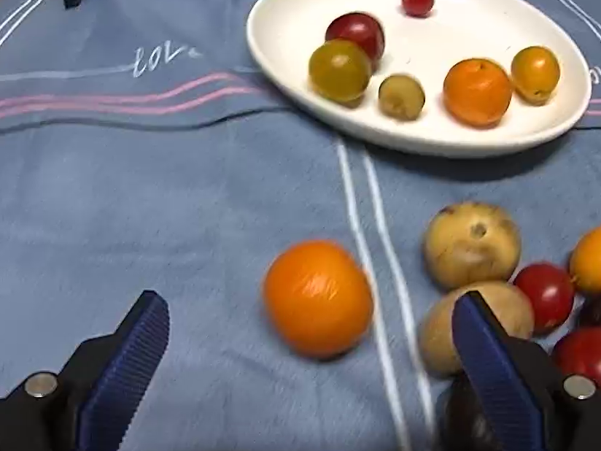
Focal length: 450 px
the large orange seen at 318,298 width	3.8 cm
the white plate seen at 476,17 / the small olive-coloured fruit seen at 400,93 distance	17.4 cm
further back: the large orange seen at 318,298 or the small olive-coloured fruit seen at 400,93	the small olive-coloured fruit
